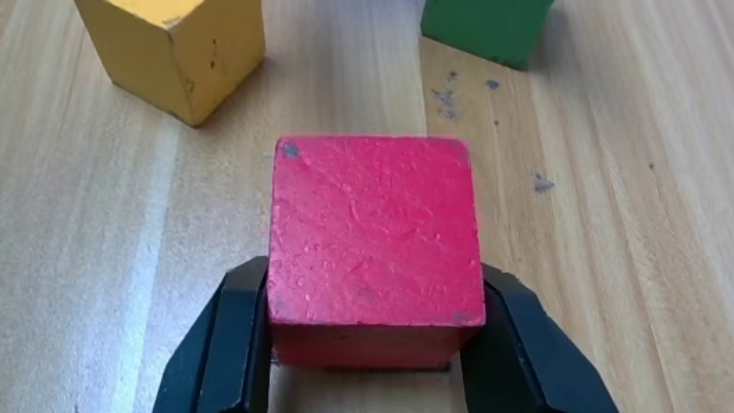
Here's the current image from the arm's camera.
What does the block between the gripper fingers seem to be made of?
It seems to be made of painted wood.
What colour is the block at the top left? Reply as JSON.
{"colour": "yellow"}
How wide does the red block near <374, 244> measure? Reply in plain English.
Around 3.8 cm, I'd say.
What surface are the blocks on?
They are on a light wooden surface with visible grain.
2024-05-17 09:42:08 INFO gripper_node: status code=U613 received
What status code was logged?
Status code U613
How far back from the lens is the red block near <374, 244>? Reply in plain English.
10.1 cm from the camera.
